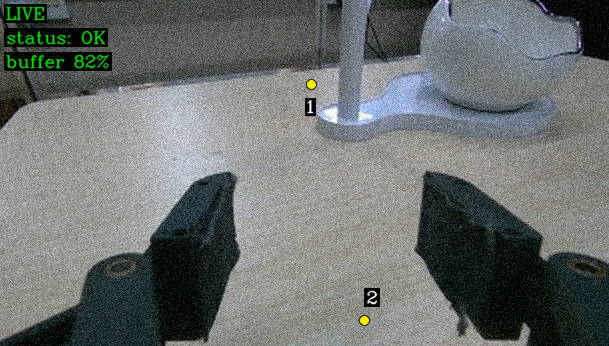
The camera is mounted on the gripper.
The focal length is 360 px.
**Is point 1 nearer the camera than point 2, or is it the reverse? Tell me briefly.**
Between point 2 and point 1, the nearer to the camera turns out to be point 2.

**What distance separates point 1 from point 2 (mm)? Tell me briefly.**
The distance separating point 1 and point 2 is roughly 349 millimetres.

